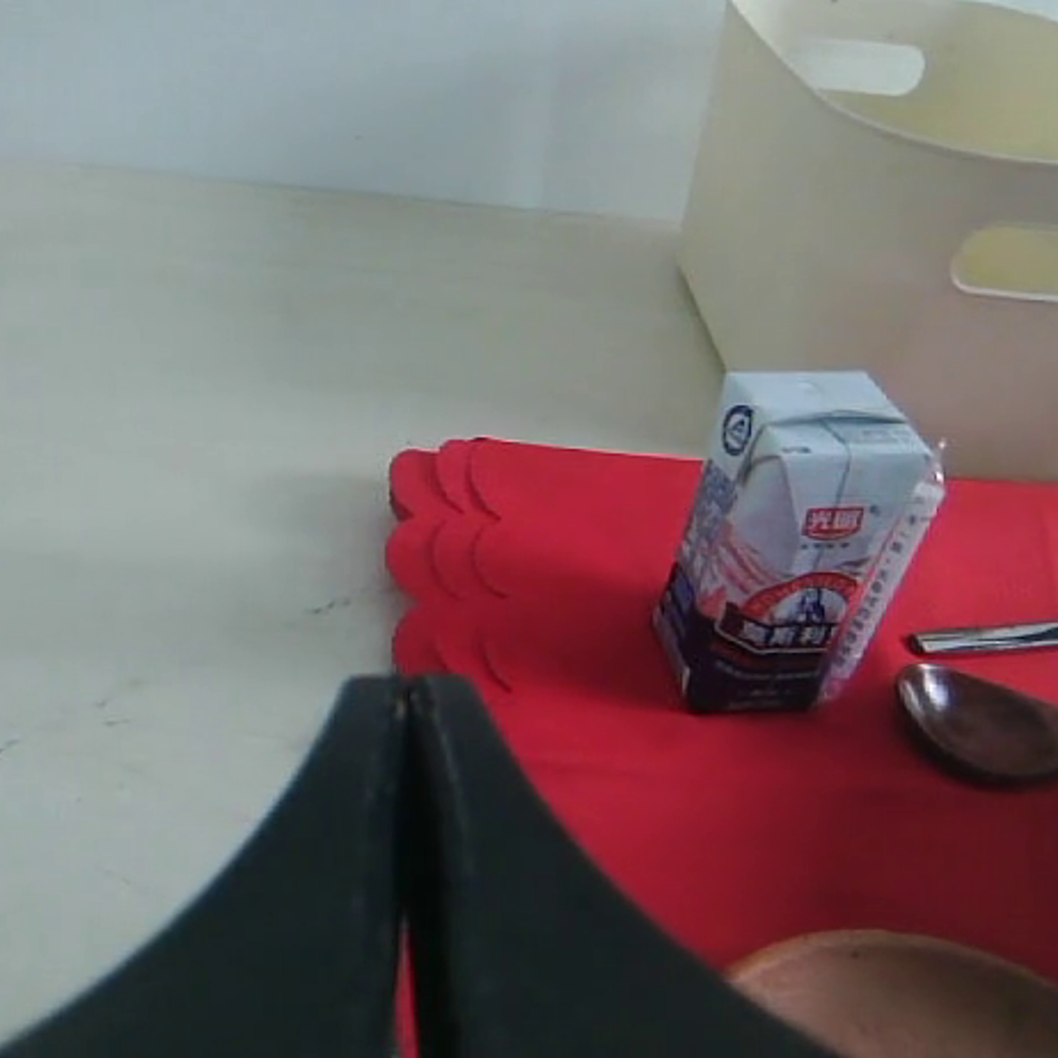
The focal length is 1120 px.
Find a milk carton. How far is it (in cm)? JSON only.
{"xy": [818, 495], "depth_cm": 29.6}
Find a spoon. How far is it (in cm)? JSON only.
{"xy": [997, 736], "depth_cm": 34.9}
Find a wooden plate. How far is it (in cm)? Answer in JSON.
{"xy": [875, 995], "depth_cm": 27.6}
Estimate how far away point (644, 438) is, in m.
0.49
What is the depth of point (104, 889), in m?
0.30
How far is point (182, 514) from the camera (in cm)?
42.2
